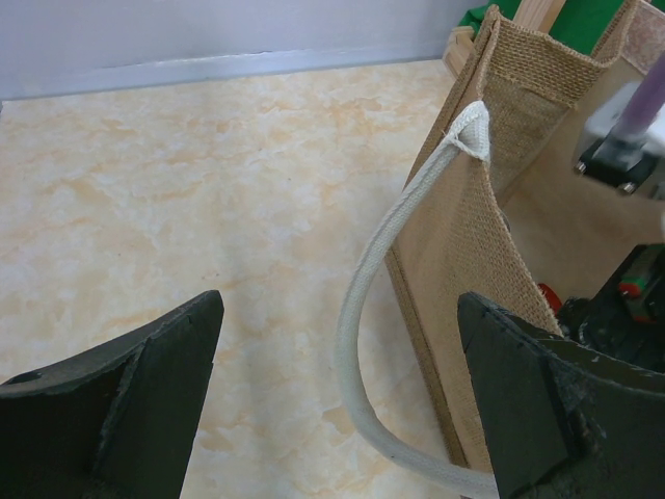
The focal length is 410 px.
Scanning the image from right to left, would you reach the pale strap handle at column 468, row 135 after or before the gripper?
before
Which vertical edge of the picture, left or right, is nearest to the pale strap handle at column 468, row 135?
right
Would you be wrong to say the bag at column 574, row 229 is in neither the centre nor the right of the picture?
yes
